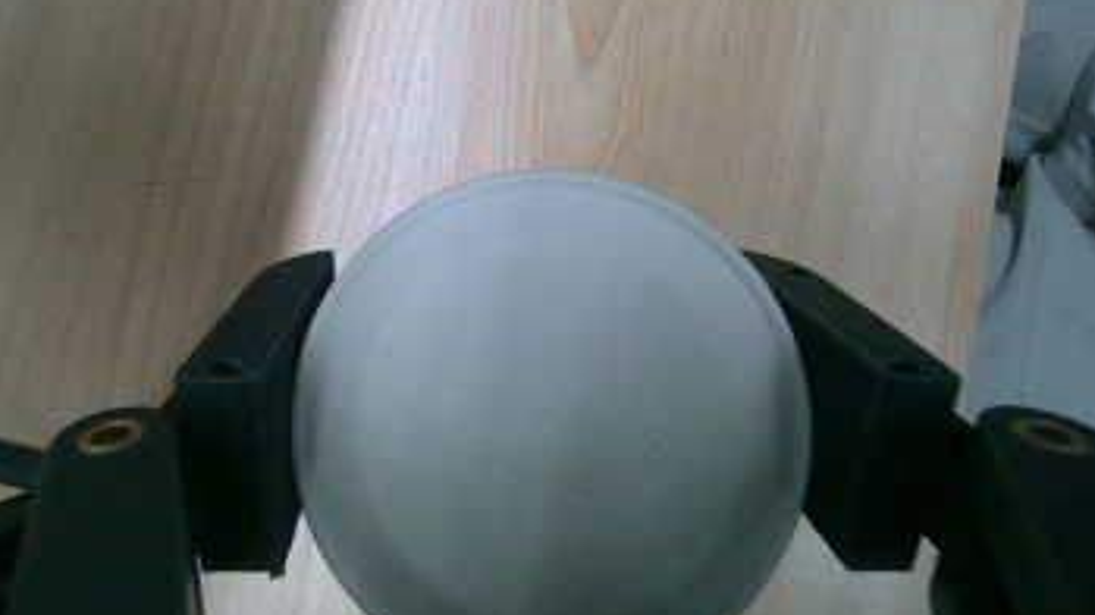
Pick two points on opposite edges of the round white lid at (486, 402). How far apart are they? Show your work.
Actual span ≈ 6.1 cm
Endpoints: (295, 405), (804, 399)
Apparent span = √((804 − 295)² + (405 − 399)²) = 509 px
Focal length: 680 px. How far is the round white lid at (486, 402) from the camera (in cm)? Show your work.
Depth = focal length × actual span / apparent span = 680 × 6.1 / 509 = 8.1 cm
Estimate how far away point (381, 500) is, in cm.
8.0
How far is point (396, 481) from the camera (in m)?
0.080
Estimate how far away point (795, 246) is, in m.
0.257
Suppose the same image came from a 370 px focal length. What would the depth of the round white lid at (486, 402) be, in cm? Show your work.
Depth = focal length × actual span / apparent span = 370 × 6.1 / 509 = 4.4 cm
